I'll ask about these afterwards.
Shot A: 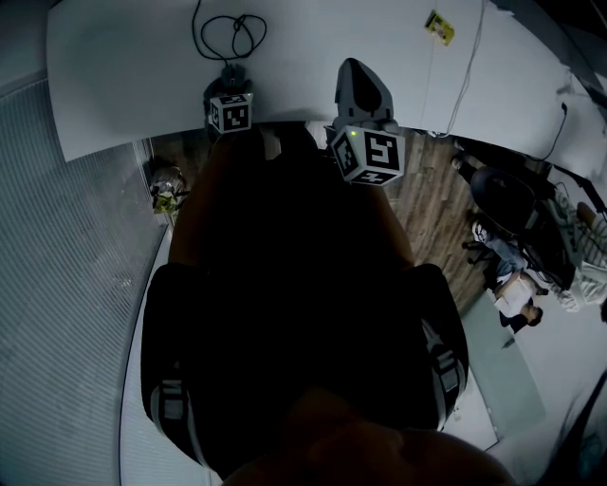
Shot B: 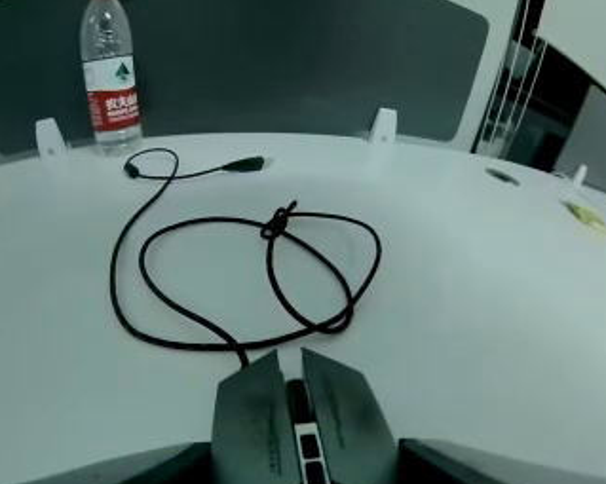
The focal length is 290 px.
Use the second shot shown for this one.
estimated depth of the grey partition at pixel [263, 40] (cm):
36.7
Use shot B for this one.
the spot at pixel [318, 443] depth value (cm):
8.3
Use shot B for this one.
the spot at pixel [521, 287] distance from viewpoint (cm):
20.2
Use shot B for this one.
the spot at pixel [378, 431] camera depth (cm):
8.8
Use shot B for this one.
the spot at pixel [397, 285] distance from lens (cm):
18.6
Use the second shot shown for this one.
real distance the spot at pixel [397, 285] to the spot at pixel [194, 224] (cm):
16.1
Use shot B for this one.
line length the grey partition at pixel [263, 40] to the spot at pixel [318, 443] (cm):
45.6
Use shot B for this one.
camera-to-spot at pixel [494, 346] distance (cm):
14.9
